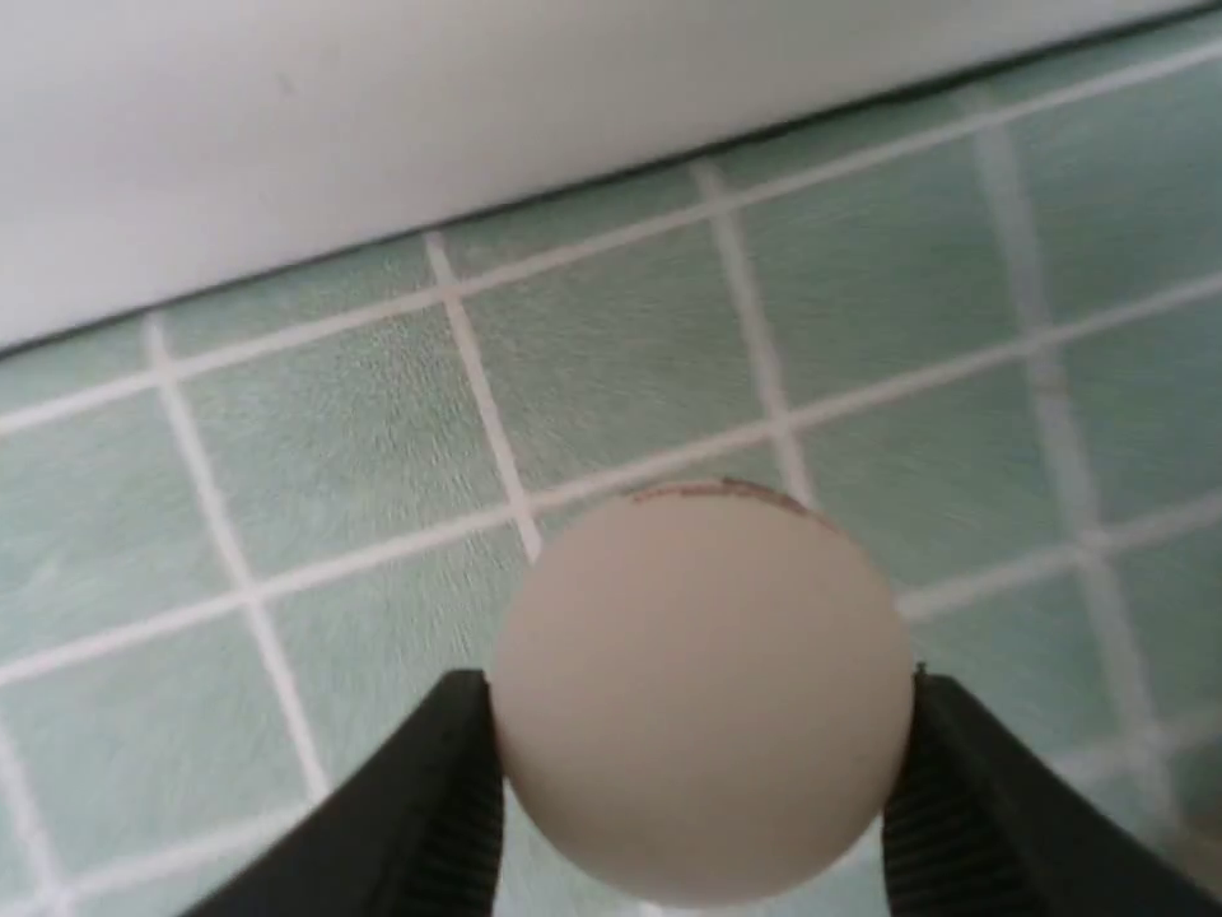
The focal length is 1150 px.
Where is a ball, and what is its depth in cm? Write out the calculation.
Location: (759, 768)
Opposite edges: (496, 720), (911, 668)
Size in pixels = sqrt((911 - 496)**2 + (720 - 668)**2) = 418 px
True size ~ 3.9 cm
Distance from the camera = focal length * true size / size in pixels = 1150 * 3.9 / 418 = 10.7 cm
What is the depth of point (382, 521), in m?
0.198
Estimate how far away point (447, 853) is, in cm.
9.4
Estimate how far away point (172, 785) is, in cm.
19.8
